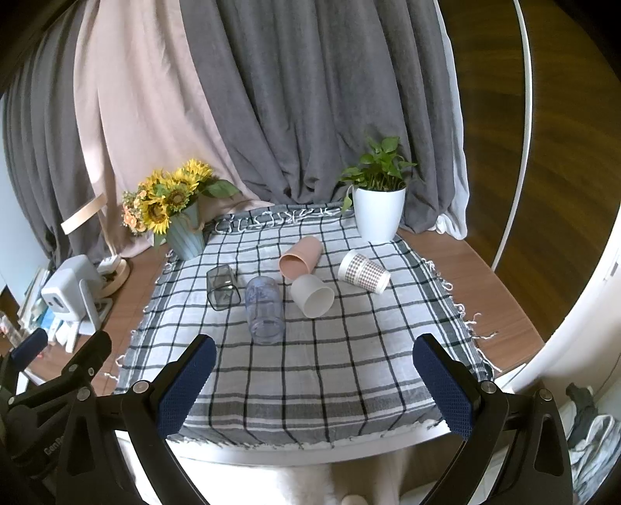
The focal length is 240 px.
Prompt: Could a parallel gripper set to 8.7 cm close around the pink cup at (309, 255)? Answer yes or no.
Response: Yes.

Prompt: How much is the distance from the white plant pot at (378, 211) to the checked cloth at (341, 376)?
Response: 38.9 cm.

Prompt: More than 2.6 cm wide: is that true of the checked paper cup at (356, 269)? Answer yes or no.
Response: Yes.

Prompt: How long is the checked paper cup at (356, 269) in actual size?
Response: 10.2 cm.

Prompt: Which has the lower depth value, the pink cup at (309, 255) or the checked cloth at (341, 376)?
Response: The checked cloth.

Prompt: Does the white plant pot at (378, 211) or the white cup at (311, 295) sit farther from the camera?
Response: The white plant pot.

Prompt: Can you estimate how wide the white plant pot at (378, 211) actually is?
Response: 12.3 cm.

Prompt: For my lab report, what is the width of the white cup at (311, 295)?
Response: 8.6 cm.

